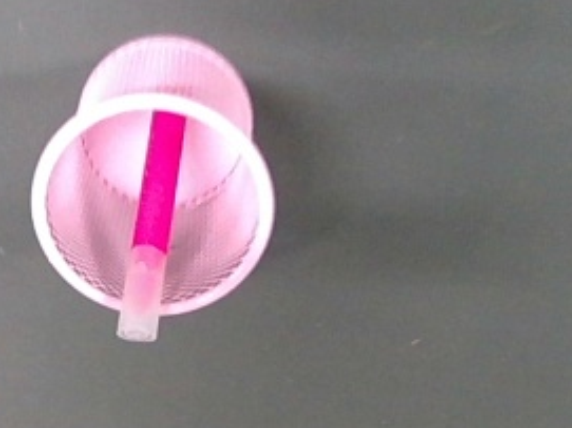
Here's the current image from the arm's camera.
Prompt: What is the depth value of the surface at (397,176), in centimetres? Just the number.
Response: 41

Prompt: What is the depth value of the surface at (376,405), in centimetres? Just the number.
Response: 47

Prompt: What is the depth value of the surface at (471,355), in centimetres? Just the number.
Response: 46

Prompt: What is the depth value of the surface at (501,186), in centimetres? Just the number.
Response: 42

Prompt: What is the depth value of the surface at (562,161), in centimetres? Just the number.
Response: 42

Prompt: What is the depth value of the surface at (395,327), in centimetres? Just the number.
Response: 45

